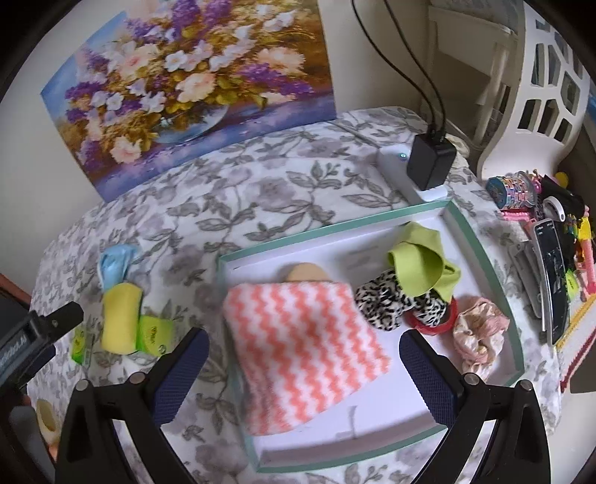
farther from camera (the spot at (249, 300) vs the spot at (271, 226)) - the spot at (271, 226)
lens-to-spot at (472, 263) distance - 22.0 cm
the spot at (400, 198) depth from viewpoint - 28.2 cm
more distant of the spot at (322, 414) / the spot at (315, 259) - the spot at (315, 259)
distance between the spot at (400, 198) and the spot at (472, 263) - 12.9 cm
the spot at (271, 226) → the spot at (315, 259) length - 7.7 cm
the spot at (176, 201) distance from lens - 34.6 cm
